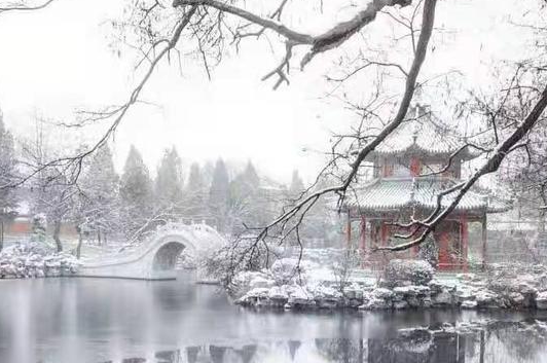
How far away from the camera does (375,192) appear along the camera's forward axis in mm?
23933

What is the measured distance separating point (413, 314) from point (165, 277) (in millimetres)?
16874

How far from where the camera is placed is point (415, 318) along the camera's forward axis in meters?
18.2

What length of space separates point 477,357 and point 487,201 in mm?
10238

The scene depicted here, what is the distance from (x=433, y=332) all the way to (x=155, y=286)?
16.1 metres

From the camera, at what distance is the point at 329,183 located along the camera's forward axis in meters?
5.82

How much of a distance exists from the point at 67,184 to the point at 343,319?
1472 centimetres

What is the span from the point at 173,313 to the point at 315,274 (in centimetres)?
679

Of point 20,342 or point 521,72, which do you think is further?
point 20,342

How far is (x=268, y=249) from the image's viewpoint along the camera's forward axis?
4.78 metres

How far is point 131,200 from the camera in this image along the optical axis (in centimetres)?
4034

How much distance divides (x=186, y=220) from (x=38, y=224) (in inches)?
343

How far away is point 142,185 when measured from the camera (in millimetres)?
40980

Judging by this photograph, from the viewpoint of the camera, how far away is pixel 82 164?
4474 mm

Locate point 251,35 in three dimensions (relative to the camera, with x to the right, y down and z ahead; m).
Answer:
(-0.15, -0.90, 4.49)

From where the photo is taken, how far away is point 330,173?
224 inches

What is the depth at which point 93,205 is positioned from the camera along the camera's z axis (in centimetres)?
3426

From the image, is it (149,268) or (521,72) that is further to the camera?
(149,268)

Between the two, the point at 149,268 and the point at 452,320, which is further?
the point at 149,268

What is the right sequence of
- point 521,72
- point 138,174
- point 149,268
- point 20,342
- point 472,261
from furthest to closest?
point 138,174 > point 149,268 > point 472,261 > point 20,342 > point 521,72

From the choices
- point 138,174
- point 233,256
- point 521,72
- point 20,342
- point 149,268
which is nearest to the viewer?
point 233,256

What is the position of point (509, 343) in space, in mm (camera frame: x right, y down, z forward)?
(4892, 3427, 14516)

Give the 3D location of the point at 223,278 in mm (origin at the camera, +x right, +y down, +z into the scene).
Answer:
(-334, 645, 4503)
